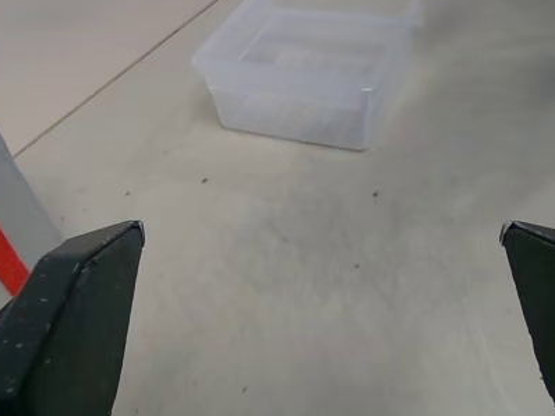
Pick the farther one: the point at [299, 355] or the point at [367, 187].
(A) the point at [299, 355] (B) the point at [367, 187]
B

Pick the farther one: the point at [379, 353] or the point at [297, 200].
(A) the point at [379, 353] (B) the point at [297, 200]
B

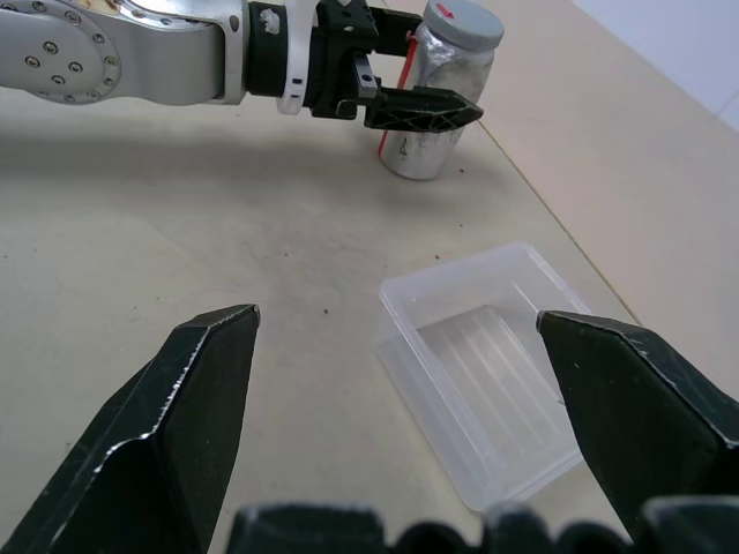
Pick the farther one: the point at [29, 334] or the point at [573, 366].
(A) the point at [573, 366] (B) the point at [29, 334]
B

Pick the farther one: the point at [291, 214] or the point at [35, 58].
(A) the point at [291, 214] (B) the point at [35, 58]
A

